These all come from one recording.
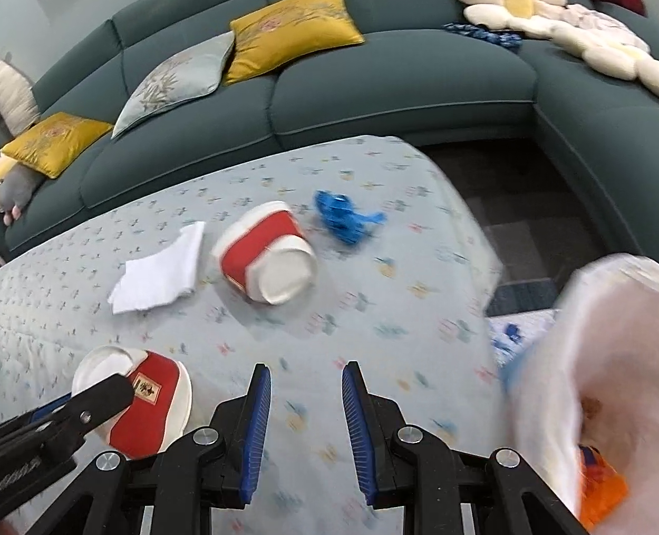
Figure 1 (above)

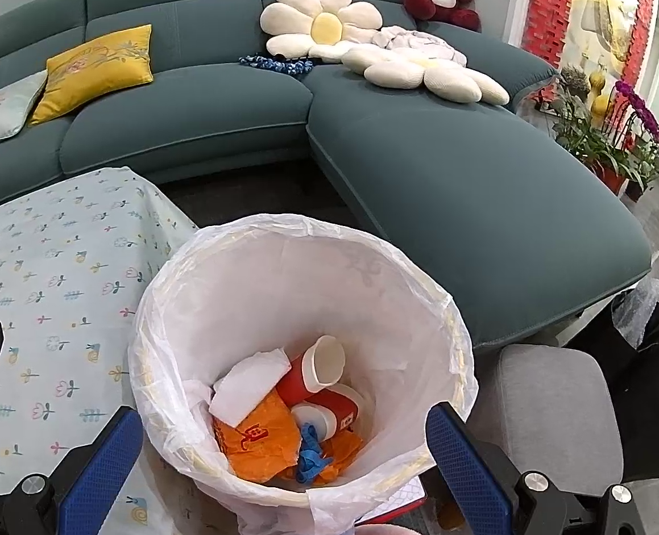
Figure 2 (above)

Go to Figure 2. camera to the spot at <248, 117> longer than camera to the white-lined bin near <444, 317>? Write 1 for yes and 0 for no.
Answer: 1
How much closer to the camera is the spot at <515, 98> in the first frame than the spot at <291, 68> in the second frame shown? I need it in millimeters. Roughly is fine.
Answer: 348 millimetres
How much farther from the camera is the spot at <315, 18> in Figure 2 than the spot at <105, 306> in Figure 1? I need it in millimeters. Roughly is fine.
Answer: 846 millimetres
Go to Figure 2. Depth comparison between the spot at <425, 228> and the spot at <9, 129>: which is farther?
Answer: the spot at <9, 129>
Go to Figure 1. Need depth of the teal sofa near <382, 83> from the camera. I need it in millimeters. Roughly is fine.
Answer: 677 millimetres
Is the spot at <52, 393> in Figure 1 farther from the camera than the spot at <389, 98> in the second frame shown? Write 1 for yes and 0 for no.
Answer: 0
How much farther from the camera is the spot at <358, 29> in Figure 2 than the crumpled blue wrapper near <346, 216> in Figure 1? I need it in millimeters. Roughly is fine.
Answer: 954 millimetres
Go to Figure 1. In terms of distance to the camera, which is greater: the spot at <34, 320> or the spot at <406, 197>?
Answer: the spot at <34, 320>
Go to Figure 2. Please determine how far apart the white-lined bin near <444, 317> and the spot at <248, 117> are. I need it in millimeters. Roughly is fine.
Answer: 789 millimetres
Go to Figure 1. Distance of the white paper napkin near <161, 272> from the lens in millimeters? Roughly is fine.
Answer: 320 millimetres
